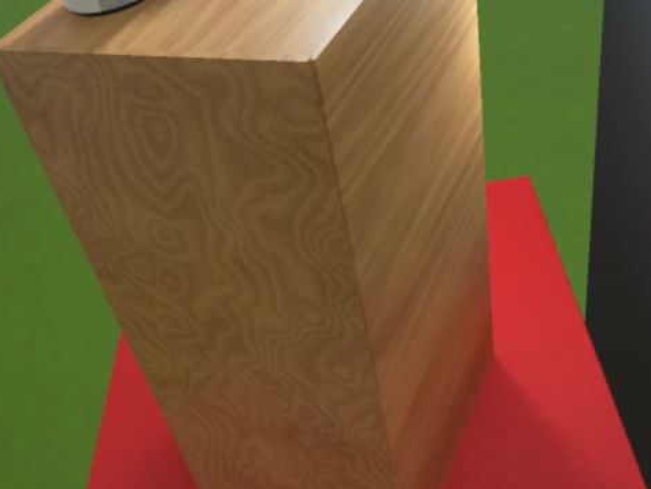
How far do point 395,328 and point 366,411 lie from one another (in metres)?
0.075

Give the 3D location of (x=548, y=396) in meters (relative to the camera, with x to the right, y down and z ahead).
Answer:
(0.263, 0.180, 0.968)

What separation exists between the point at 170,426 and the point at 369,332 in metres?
0.332

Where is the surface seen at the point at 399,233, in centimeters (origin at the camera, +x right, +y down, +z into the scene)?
(5.8, -0.8, 64.3)

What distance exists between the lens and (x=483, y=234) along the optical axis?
887mm

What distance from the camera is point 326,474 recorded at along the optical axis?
2.543 feet

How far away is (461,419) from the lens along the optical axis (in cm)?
92.5

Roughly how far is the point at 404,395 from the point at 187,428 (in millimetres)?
251

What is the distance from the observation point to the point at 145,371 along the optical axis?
79.0cm

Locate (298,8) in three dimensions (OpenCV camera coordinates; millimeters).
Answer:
(-18, -150, 527)

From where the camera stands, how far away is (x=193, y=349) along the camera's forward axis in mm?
725

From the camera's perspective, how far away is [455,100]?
0.726 metres

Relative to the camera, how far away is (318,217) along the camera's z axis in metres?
0.547

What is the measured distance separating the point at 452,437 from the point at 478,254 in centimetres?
20.6

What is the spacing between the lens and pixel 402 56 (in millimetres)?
594

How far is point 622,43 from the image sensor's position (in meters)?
1.080
